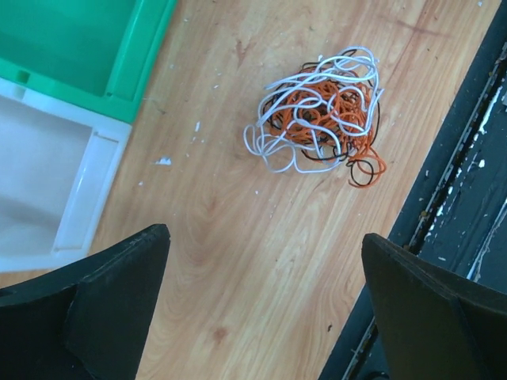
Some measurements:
(1) If this photo were flipped top-to-bottom, on which side would the green rectangular bin at [74, 47] appear, right or left?
Solution: Left
(2) A card covers exactly one half of the image, right or left. Which half must it be if the part of the green rectangular bin at [74, 47] is showing?
Solution: Right
(3) Which way should the camera pan to bring the white rectangular bin at [23, 152] to the centre of the view, right or left?
Solution: Left
